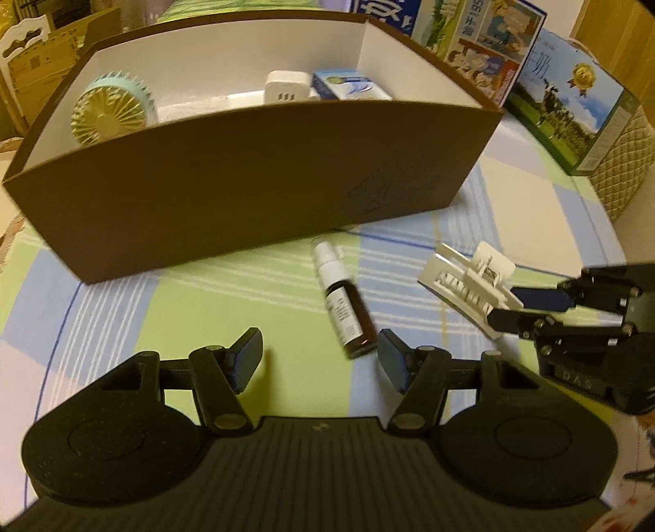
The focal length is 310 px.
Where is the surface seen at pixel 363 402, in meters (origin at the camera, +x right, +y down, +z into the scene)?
(0.025, 0.087, 0.182)

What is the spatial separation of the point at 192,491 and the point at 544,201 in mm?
450

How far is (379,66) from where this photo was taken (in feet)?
1.04

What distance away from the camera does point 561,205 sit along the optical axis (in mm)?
337

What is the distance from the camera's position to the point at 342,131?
0.532 ft

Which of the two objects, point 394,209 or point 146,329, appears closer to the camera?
point 146,329

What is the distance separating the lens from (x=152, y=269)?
0.21 m

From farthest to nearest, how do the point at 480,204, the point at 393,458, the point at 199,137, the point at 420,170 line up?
the point at 480,204, the point at 420,170, the point at 199,137, the point at 393,458

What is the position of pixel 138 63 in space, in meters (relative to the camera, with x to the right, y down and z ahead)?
(-0.213, -0.233, 0.246)

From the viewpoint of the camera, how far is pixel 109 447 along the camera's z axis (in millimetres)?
45

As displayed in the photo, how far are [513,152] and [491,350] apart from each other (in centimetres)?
32.9

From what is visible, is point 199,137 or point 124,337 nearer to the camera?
point 199,137

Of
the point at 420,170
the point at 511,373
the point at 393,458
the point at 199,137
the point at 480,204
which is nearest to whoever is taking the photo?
the point at 393,458

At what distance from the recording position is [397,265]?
0.24 meters

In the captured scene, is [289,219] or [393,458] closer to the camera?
[393,458]

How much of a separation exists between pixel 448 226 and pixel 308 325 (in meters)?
0.17

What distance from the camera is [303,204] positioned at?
20.8 cm

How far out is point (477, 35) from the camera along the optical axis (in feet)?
1.01

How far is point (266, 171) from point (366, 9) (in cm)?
33.8

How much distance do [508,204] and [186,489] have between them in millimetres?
378

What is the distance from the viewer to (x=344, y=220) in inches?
9.61

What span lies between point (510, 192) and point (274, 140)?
1.019 feet

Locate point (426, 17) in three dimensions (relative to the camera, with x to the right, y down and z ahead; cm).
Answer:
(14.2, -34.4, 30.3)
